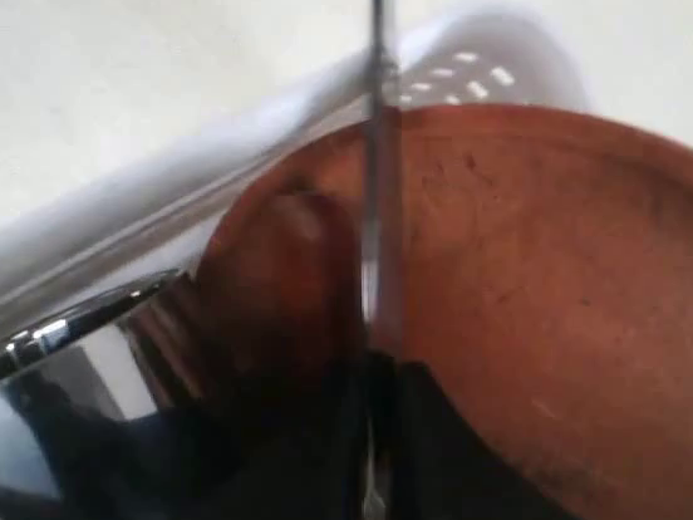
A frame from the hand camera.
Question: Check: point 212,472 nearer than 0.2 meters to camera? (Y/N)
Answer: Y

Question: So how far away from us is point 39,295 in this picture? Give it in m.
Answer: Maybe 0.158 meters.

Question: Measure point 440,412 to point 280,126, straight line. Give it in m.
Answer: About 0.113 meters.

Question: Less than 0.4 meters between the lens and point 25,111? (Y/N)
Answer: Y

